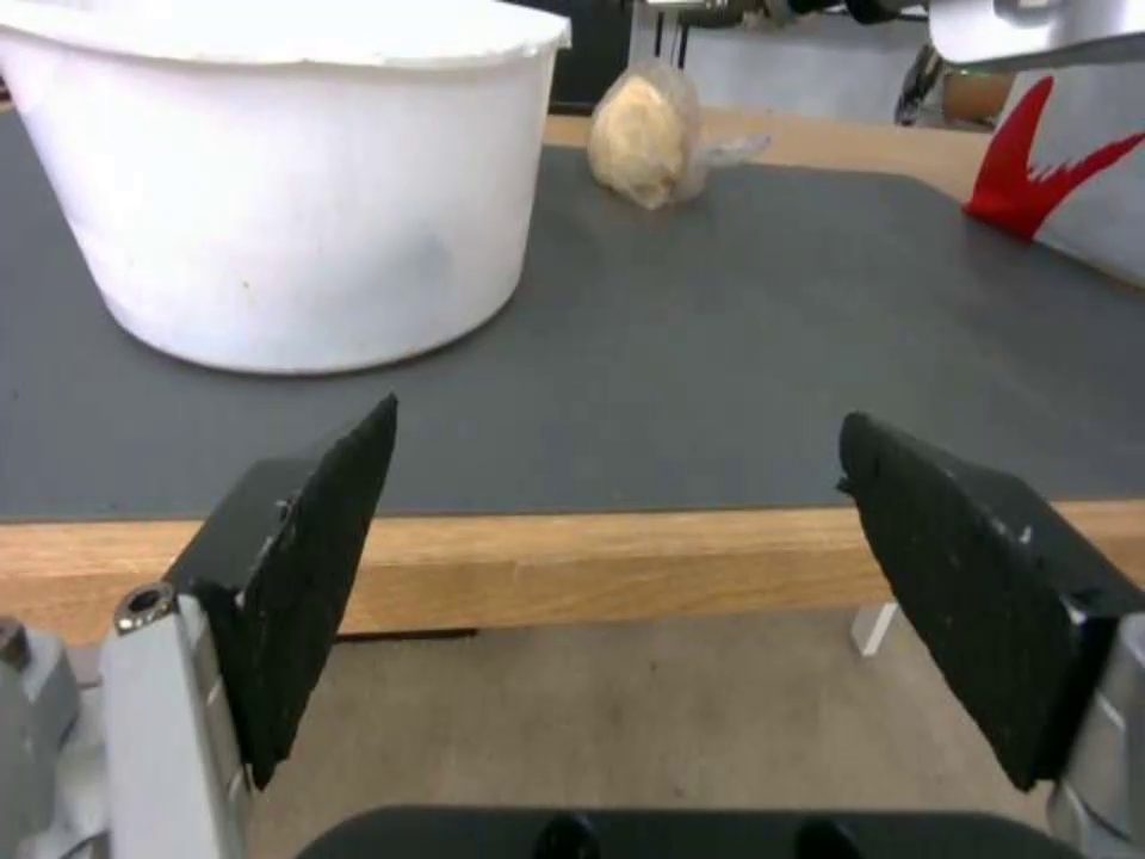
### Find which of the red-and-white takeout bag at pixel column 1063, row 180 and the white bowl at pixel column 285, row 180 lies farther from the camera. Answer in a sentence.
Looking at the red-and-white takeout bag at pixel column 1063, row 180 and the white bowl at pixel column 285, row 180, the one further back is the red-and-white takeout bag.

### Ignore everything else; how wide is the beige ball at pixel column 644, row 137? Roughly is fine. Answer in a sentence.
The estimated width of the beige ball at pixel column 644, row 137 is 89 millimetres.

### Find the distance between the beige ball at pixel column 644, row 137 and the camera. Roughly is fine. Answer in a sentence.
Relative to the camera, the beige ball at pixel column 644, row 137 sits at a depth of 410 millimetres.

